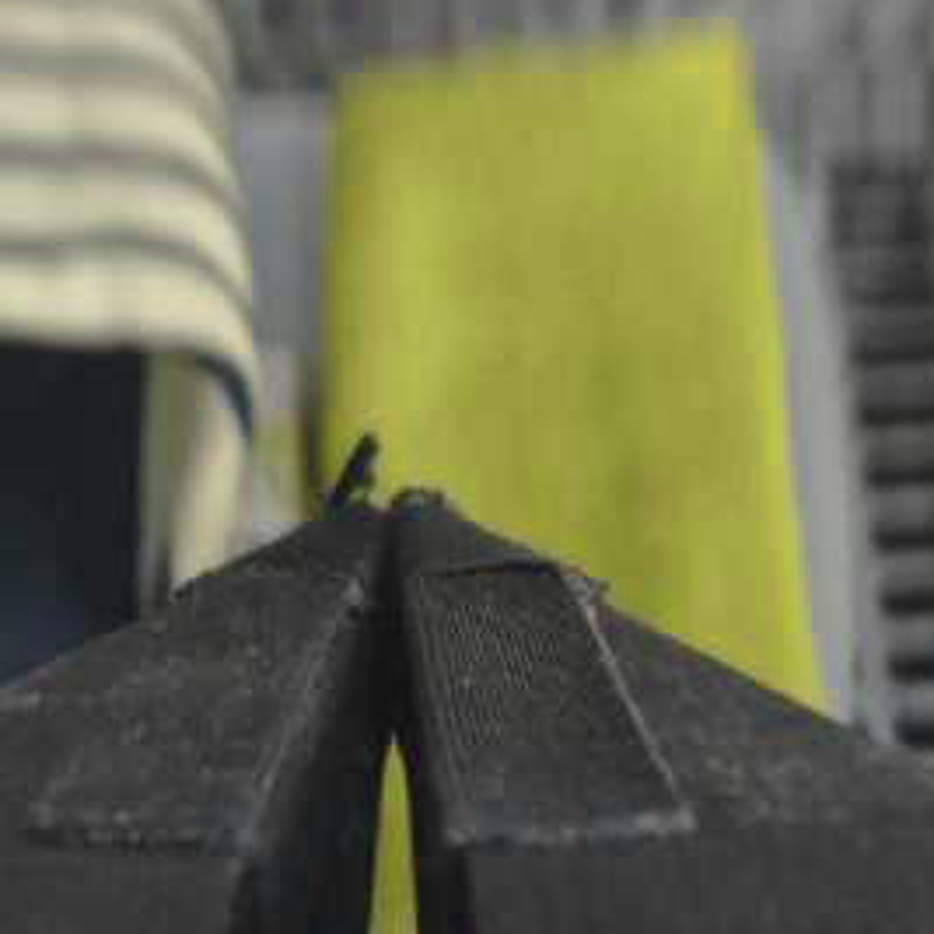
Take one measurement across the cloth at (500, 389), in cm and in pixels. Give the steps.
Actual size ≈ 7.8 cm
Edge pixels: (319, 409), (782, 360)
Size in the image = √((782 - 319)² + (409 - 360)²) = 466 px
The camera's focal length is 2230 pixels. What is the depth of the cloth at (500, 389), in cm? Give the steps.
Distance from the camera = focal length · actual size / size in the image = 2230 · 7.8 / 466 = 37.3 cm
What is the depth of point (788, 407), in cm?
37.7
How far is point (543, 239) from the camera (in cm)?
38.1
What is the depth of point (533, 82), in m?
0.392
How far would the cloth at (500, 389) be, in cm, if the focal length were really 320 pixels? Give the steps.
Distance from the camera = focal length · actual size / size in the image = 320 · 7.8 / 466 = 5.4 cm
